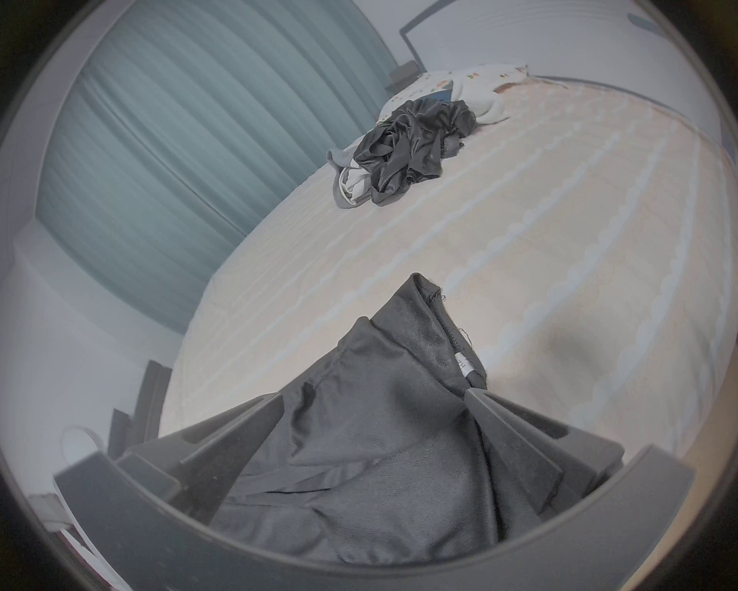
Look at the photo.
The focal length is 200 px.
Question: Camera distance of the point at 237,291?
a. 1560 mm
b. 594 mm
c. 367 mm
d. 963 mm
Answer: b

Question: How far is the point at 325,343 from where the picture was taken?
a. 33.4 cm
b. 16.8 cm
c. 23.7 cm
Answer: c

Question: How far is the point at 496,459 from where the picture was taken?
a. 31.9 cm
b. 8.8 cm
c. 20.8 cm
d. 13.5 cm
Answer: b

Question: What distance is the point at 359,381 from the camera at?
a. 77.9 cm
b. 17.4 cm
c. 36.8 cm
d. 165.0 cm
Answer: b

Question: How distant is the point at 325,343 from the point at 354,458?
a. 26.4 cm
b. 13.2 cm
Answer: b

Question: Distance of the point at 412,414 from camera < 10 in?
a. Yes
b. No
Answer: a

